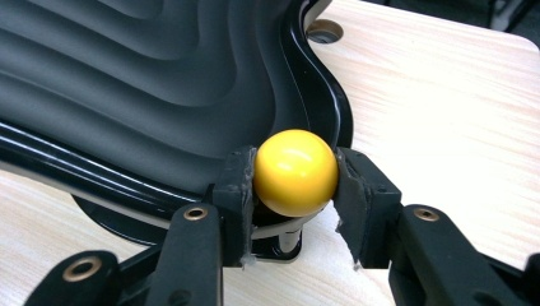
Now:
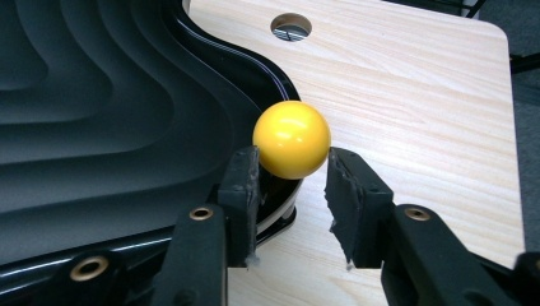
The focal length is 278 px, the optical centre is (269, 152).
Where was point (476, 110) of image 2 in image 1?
[508, 116]
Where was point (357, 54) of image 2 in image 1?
[387, 58]
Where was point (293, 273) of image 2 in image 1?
[319, 259]
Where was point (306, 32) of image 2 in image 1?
[336, 36]
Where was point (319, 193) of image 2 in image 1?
hidden
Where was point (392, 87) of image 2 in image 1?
[422, 90]
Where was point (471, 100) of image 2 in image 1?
[503, 106]
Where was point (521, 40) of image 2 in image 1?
out of view
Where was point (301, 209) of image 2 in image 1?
hidden
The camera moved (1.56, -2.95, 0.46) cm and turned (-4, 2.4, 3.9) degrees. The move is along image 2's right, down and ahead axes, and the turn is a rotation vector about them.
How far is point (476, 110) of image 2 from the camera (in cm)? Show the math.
In image 1: (508, 116)
Lens distortion: small
Corrected for the turn = (508, 116) rotated by (4, -2.4, -3.9) degrees = (488, 82)
Parallax in y = 82 - 110 = -28 px
Pixels from centre = 82 - 152 = -70 px
Depth = (focal length * move down - pixels from centre * move ahead) / parallax = (278 * (-2.95) - (-70) * 0.46) / (-28) = (-820.1 - (-32.2)) / (-28) = -787.9 / (-28) = 28.1 cm
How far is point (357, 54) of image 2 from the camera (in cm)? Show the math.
In image 1: (387, 58)
Lens distortion: small
Corrected for the turn = (387, 58) rotated by (4, -2.4, -3.9) degrees = (369, 30)
Parallax in y = 30 - 54 = -24 px
Pixels from centre = 30 - 152 = -122 px
Depth = (focal length * move down - pixels from centre * move ahead) / parallax = (278 * (-2.95) - (-122) * 0.46) / (-24) = (-820.1 - (-56.12)) / (-24) = -763.98 / (-24) = 31.8 cm
